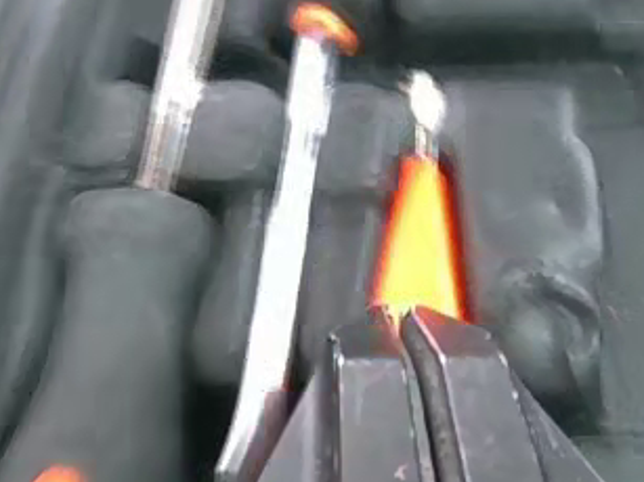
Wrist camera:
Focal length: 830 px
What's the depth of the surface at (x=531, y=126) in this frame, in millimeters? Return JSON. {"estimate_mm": 127}
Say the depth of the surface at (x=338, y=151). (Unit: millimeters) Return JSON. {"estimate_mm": 127}
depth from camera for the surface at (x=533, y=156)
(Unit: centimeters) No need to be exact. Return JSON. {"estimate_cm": 12}
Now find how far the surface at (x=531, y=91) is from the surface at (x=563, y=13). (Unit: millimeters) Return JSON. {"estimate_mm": 24}
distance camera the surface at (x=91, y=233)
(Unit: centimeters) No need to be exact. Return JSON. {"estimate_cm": 12}
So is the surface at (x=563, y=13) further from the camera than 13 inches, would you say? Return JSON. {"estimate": false}
